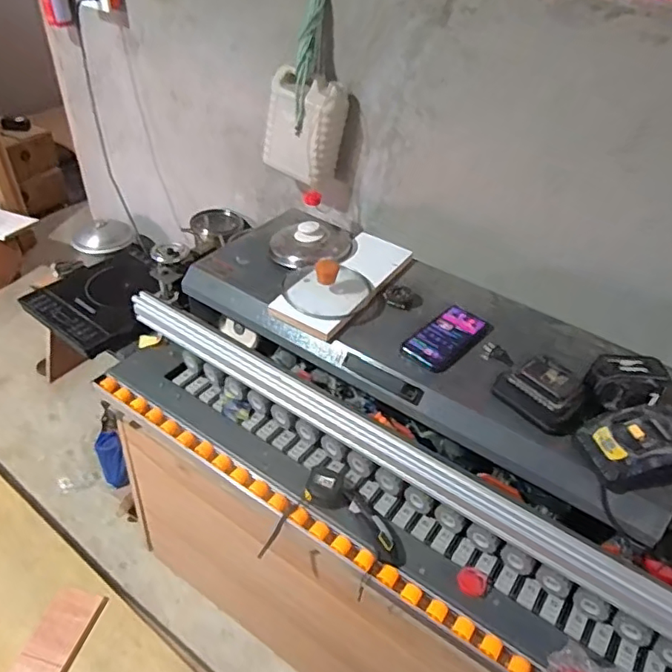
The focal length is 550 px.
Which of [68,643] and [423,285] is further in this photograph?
[68,643]

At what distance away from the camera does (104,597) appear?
4.684 ft

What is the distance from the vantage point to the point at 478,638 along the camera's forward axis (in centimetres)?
80.3

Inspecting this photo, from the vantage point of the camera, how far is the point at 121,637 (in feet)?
4.44

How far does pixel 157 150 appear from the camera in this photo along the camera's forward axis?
1.75 metres

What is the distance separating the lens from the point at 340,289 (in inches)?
40.80

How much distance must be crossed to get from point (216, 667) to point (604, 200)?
1.51 m

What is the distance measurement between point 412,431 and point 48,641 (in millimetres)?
1067

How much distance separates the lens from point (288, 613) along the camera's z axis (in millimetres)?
1378

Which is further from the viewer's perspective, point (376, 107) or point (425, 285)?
point (376, 107)

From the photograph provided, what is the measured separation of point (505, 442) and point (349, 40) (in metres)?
0.93

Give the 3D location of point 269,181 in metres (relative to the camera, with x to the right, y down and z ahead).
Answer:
(-0.187, -0.430, 1.582)

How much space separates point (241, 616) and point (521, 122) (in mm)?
1371

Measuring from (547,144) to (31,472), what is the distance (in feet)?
5.82

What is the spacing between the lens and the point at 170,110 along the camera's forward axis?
1.66 m

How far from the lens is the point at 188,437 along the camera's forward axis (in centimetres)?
103.4

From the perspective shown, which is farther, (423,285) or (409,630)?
(423,285)

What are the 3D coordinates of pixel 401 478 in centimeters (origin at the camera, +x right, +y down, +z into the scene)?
(11.3, 24.7, 93.7)

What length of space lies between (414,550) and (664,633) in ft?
1.20

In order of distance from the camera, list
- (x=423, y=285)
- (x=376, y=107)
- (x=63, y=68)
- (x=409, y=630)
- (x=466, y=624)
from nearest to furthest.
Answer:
(x=466, y=624) < (x=409, y=630) < (x=423, y=285) < (x=376, y=107) < (x=63, y=68)

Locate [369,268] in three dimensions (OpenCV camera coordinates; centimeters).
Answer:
(6.5, -13.0, 109.5)

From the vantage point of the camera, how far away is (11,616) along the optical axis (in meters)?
1.39

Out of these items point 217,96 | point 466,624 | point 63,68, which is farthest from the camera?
point 63,68
